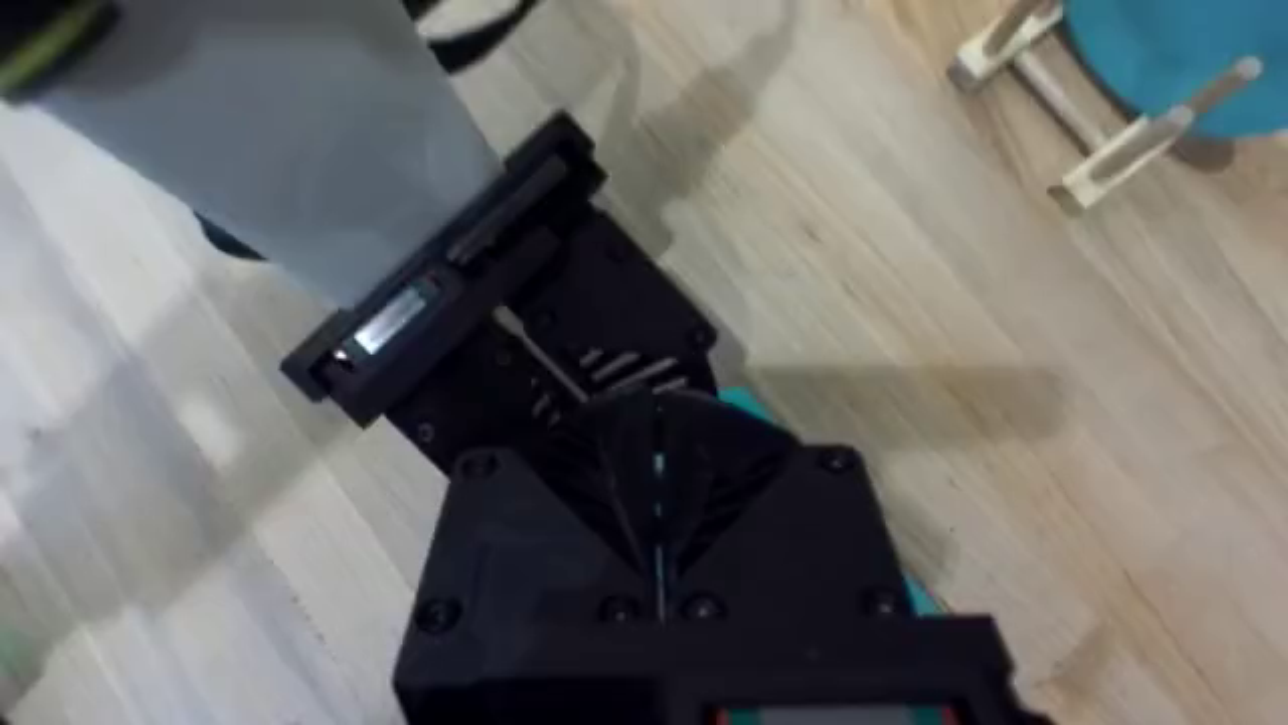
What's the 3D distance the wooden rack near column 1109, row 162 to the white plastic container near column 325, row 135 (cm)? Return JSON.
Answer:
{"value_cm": 28.0}
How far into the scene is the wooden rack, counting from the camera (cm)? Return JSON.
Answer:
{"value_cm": 28.4}
